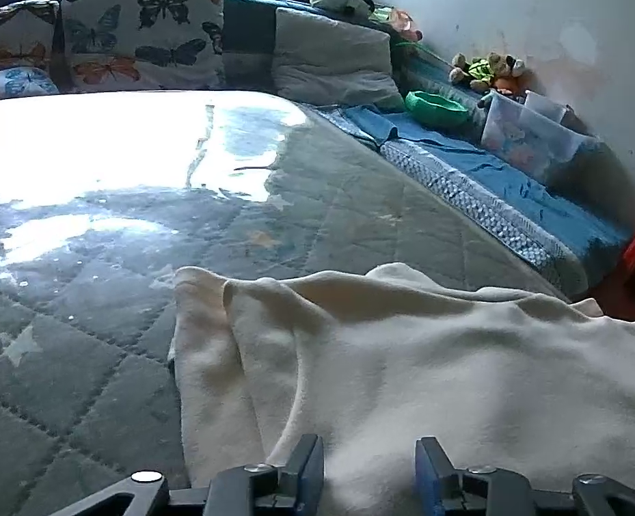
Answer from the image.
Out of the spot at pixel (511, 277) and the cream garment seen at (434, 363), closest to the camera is the cream garment seen at (434, 363).
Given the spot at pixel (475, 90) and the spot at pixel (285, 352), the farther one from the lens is the spot at pixel (475, 90).
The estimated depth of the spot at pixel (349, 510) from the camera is 146 mm.
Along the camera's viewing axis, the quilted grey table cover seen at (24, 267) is 239 mm out.
